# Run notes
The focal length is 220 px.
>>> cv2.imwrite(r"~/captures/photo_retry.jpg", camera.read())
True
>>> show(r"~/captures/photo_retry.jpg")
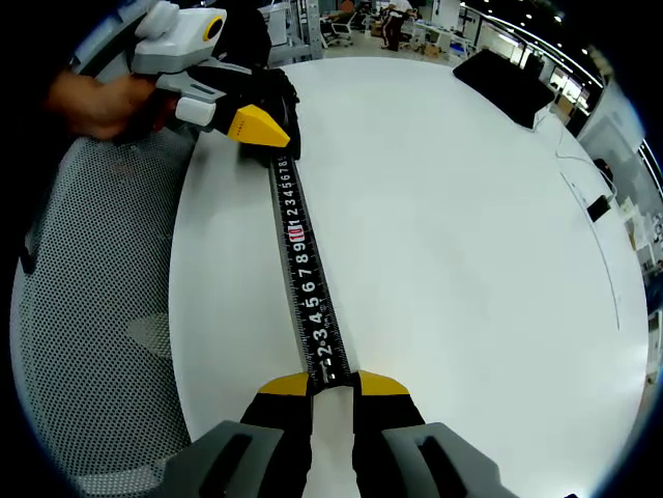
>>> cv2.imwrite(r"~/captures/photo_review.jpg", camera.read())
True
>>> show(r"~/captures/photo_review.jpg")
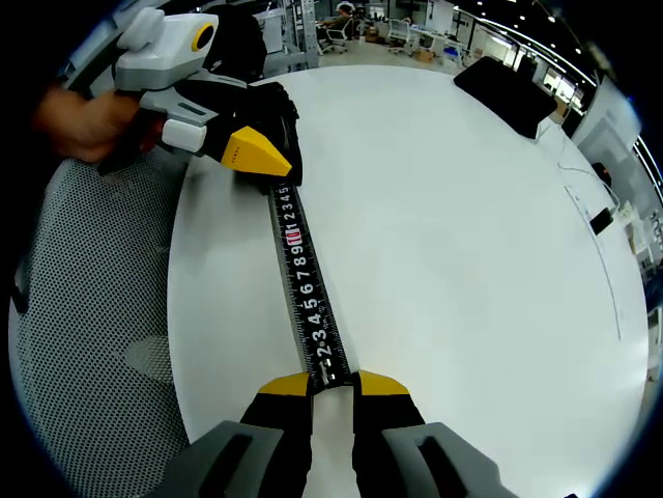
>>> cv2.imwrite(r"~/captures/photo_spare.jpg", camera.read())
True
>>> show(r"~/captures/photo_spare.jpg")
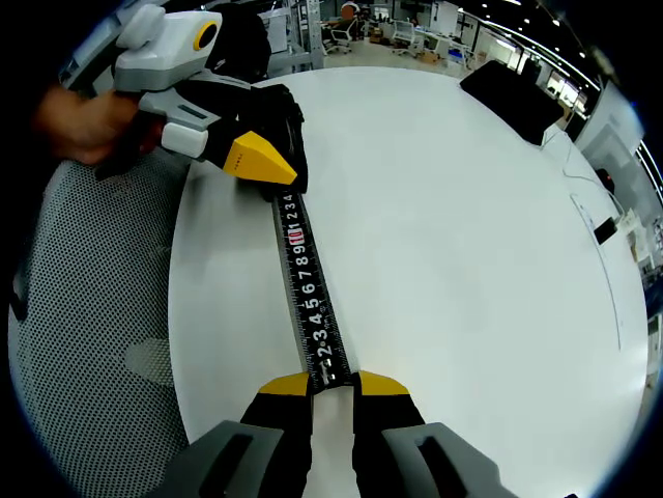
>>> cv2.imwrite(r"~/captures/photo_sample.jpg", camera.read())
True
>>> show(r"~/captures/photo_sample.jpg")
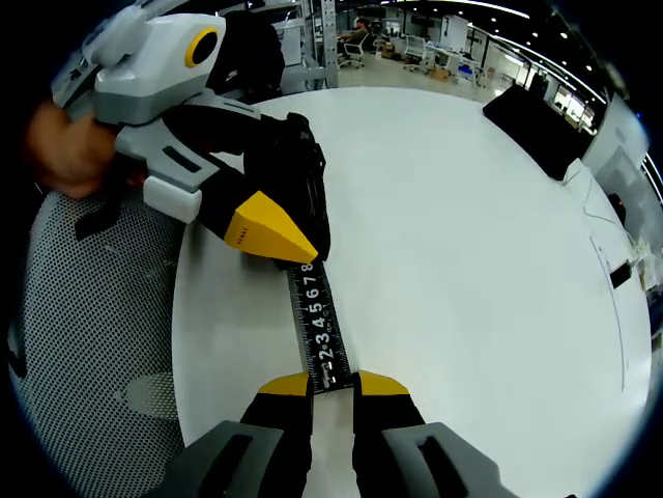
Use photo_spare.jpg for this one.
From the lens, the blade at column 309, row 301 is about 12.5 cm away.
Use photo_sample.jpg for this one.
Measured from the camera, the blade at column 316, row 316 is 12.1 cm away.
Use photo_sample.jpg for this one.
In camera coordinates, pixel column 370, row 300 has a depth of 14.9 cm.
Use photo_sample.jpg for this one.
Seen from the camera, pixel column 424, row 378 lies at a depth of 12.3 cm.
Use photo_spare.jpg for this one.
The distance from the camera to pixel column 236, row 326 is 14.1 cm.
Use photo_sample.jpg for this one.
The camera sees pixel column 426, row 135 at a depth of 25.0 cm.
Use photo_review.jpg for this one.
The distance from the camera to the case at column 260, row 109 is 13.9 cm.
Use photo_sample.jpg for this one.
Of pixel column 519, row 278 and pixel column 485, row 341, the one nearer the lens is pixel column 485, row 341.
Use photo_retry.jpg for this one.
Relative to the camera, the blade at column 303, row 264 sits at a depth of 13.3 cm.
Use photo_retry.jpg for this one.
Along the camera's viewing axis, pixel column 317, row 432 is 11.1 cm out.
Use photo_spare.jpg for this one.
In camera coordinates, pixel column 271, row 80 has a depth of 33.7 cm.
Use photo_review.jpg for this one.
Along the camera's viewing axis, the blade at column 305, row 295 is 12.7 cm out.
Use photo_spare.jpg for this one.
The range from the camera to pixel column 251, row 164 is 13.0 cm.
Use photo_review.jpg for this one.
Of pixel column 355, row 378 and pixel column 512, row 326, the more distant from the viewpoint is pixel column 512, row 326.
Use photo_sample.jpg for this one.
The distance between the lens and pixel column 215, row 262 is 16.9 cm.
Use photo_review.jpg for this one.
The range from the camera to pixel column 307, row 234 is 14.5 cm.
